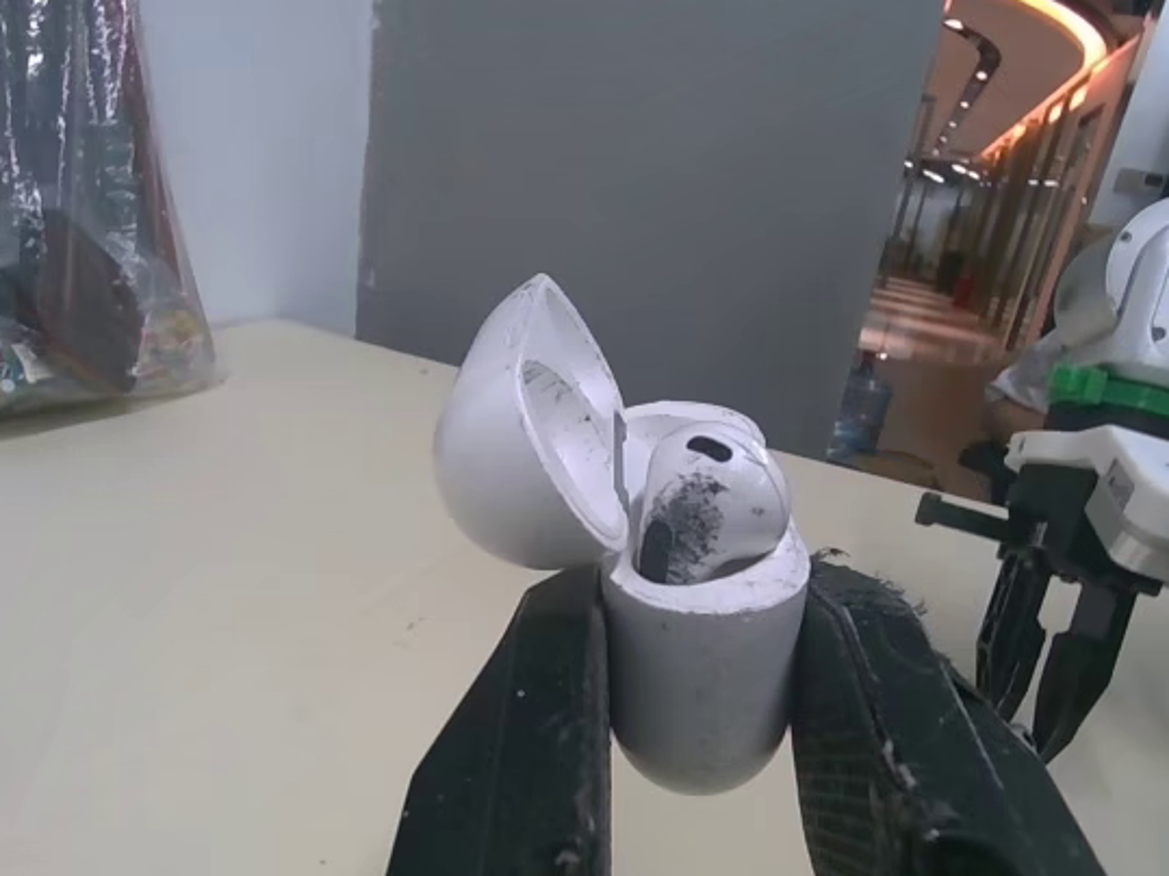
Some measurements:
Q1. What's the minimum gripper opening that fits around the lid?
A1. 19 millimetres

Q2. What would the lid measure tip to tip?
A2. 30 millimetres

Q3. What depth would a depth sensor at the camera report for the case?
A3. 78 millimetres

